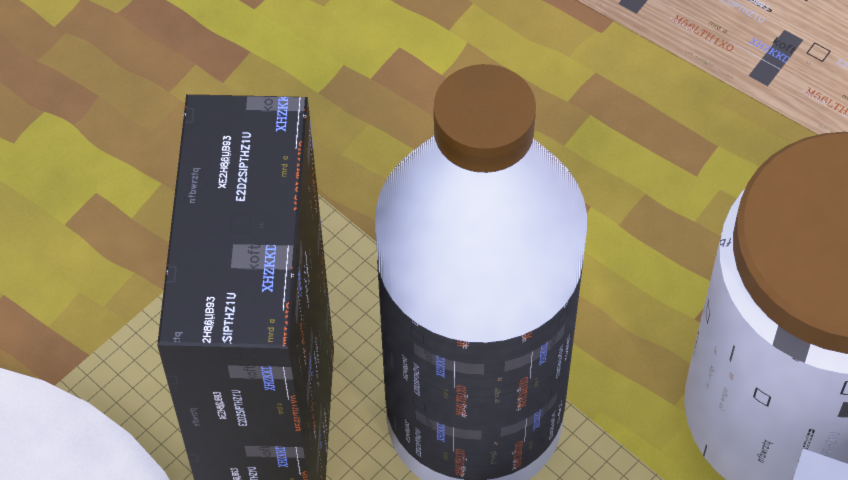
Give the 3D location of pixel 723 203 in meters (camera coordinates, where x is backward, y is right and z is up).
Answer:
(-0.800, 0.123, 0.015)

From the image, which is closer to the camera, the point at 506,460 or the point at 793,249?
the point at 793,249

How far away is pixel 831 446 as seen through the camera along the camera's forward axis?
0.677 meters

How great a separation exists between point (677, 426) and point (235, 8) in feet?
0.888

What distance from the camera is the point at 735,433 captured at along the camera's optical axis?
2.292 ft

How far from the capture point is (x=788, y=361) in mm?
636

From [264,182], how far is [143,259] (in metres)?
0.202

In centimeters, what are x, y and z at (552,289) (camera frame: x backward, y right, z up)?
(-61.2, 4.0, -1.6)

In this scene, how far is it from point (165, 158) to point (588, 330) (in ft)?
0.628

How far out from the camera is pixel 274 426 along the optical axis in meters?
0.617

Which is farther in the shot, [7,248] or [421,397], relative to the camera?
[7,248]

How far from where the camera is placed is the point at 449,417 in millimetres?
677

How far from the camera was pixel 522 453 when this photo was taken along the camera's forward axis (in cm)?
71.0

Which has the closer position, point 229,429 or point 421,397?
point 229,429

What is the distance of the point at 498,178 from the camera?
58.2 cm

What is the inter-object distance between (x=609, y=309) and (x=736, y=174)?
8.4 centimetres

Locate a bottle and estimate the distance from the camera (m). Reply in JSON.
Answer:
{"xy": [479, 286], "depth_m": 0.603}

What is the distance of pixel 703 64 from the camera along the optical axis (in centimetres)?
191.6
